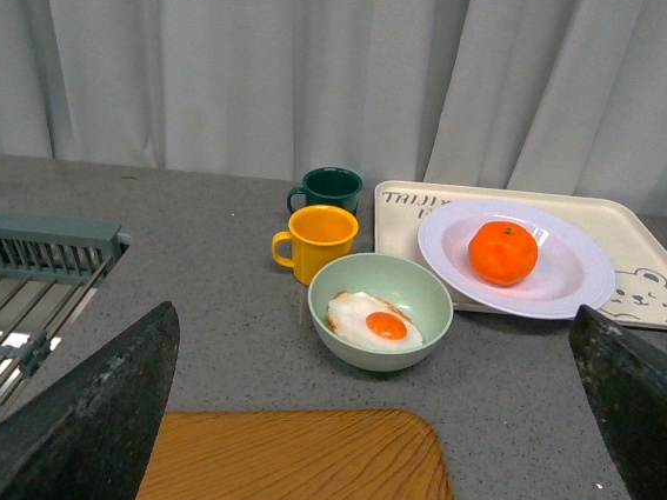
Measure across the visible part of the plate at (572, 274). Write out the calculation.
Actual size ≈ 22.8 cm
Edges: (417, 234), (615, 283)
Size in pixels = √((615 − 417)² + (283 − 234)²) = 204 px
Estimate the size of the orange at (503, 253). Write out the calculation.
Actual size ≈ 7.3 cm
Edges: (479, 229), (526, 276)
Size in pixels = √((526 − 479)² + (276 − 229)²) = 66 px
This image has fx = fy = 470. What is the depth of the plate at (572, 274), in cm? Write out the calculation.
Distance from the camera = focal length × actual size ÷ size in pixels = 470 × 22.8 ÷ 204 = 52.5 cm
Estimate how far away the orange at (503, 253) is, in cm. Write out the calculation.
Distance from the camera = focal length × actual size ÷ size in pixels = 470 × 7.3 ÷ 66 = 52.0 cm
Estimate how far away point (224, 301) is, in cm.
51.3
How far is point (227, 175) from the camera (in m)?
0.762
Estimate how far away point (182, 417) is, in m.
0.377
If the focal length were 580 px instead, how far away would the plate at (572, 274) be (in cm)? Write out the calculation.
Distance from the camera = focal length × actual size ÷ size in pixels = 580 × 22.8 ÷ 204 = 64.8 cm
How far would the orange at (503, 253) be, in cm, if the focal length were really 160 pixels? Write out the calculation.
Distance from the camera = focal length × actual size ÷ size in pixels = 160 × 7.3 ÷ 66 = 17.7 cm
